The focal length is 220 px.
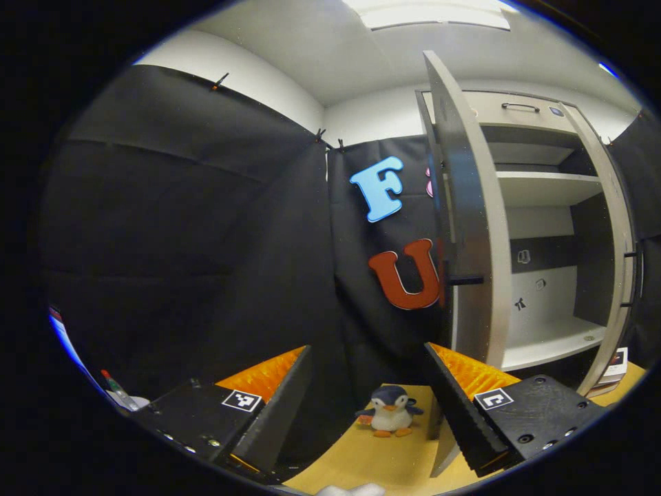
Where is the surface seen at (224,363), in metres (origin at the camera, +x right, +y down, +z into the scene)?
(-0.335, 0.375, 0.522)

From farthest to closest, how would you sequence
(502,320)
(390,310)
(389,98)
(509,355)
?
(389,98), (390,310), (509,355), (502,320)

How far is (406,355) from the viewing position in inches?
35.33

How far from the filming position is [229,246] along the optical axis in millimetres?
609

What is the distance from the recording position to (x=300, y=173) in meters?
0.87

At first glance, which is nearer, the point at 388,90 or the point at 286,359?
the point at 286,359

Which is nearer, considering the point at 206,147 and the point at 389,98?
the point at 206,147

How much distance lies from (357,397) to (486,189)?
1.28m

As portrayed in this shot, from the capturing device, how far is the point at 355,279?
1.01m

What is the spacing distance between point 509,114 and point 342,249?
0.89 m

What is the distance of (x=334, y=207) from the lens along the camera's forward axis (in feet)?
3.47

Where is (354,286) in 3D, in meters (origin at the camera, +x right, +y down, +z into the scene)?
(0.109, 0.199, 1.009)

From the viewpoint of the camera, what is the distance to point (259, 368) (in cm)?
11.0

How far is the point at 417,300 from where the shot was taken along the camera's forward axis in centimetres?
87.7

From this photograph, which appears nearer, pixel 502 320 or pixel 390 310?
pixel 502 320

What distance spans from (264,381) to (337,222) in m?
0.98

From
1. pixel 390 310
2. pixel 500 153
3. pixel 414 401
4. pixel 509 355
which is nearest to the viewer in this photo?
pixel 509 355

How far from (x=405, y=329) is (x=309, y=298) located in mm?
465

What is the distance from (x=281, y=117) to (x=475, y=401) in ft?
3.20

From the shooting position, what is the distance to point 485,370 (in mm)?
80

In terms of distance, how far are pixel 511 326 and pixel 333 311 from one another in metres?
0.73

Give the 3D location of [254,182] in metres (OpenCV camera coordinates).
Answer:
(-0.259, -0.239, 0.680)

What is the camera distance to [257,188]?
69.3 centimetres
